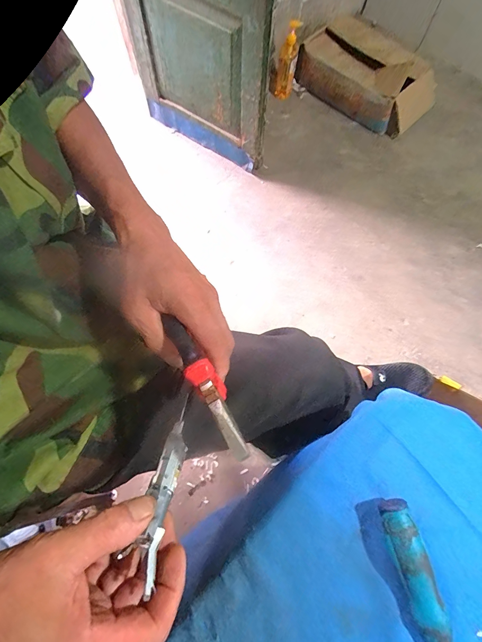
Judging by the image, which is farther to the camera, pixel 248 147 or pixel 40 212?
pixel 248 147

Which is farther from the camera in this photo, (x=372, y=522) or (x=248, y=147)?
(x=248, y=147)

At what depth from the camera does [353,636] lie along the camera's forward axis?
267 mm

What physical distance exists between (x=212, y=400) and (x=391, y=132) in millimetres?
1534

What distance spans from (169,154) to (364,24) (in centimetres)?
124.3

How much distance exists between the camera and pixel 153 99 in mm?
1292

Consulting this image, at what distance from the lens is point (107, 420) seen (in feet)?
1.14

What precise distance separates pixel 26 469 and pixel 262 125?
115.7cm

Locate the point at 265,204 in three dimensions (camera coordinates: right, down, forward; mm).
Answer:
(93, -440, 1224)

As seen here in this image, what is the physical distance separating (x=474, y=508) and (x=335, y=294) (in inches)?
32.69

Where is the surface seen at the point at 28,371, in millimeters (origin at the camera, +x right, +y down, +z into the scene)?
(-196, 47, 300)

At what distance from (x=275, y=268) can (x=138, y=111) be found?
897mm

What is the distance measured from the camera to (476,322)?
3.516 feet

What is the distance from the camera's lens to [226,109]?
110.8 centimetres

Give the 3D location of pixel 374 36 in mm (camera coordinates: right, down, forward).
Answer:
(634, -1358, 1548)

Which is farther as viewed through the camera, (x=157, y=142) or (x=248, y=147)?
(x=157, y=142)

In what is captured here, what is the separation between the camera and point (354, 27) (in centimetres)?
160.9

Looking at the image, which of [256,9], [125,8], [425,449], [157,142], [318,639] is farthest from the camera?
[157,142]

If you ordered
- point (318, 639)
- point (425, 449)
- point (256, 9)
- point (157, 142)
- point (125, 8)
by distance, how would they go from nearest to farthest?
1. point (318, 639)
2. point (425, 449)
3. point (256, 9)
4. point (125, 8)
5. point (157, 142)

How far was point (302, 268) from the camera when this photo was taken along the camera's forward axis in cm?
113.3

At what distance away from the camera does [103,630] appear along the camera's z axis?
181 mm

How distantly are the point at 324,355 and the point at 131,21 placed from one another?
1.31 m

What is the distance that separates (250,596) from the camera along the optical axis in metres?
0.27
